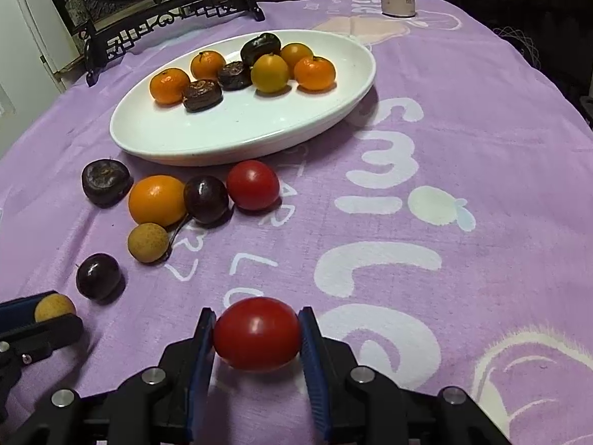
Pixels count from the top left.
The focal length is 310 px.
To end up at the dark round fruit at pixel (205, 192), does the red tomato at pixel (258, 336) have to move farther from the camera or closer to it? Farther
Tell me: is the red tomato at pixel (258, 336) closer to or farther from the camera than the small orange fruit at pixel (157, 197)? Closer
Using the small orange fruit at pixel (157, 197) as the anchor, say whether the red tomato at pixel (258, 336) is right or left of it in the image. Right
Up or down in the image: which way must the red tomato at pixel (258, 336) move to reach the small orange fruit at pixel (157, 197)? Up
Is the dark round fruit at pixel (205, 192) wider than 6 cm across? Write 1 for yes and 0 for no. 0
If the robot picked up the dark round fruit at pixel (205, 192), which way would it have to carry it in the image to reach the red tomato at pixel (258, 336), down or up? Down
